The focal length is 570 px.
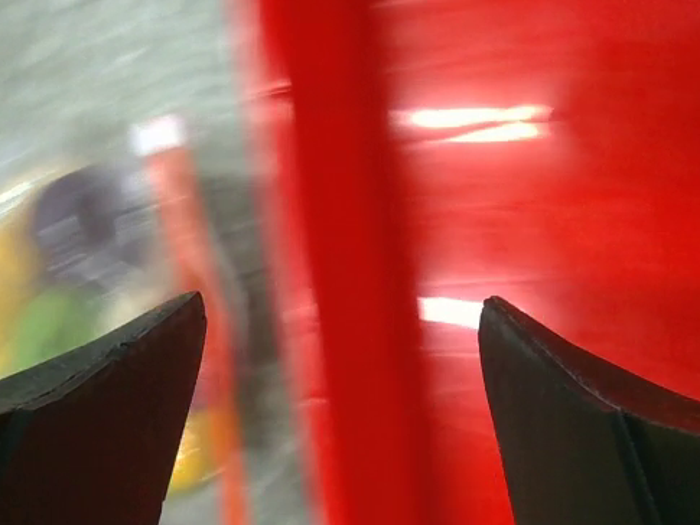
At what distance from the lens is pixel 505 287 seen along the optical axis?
293mm

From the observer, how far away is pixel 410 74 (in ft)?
0.970

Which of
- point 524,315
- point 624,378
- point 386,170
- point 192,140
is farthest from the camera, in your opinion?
point 192,140

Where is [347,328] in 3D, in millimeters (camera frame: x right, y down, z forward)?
(-1, 34, 297)

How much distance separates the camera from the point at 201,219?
1.251 feet

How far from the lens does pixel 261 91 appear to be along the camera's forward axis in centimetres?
25.7

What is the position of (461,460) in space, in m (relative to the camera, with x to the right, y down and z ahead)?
(0.062, 0.111, 0.320)

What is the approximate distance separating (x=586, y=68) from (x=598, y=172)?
0.160 feet

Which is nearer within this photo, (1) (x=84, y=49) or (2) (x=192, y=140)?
(2) (x=192, y=140)

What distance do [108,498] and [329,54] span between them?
0.809 ft

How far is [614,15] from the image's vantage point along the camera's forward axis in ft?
0.817

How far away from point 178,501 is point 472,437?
24.9 centimetres

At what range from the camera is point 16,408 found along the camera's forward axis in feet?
0.254

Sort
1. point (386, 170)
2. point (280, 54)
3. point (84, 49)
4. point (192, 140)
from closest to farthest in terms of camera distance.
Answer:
point (280, 54) < point (386, 170) < point (192, 140) < point (84, 49)

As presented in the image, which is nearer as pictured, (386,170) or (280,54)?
(280,54)

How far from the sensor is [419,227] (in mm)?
308

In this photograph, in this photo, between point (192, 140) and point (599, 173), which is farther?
point (192, 140)

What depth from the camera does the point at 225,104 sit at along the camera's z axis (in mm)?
357

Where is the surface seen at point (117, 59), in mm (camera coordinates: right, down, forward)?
(-163, -143, 392)

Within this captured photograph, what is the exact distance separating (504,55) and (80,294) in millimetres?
278

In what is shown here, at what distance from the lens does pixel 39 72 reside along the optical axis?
0.430m

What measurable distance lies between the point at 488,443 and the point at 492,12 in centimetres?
22.5

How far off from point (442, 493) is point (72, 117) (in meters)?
0.368
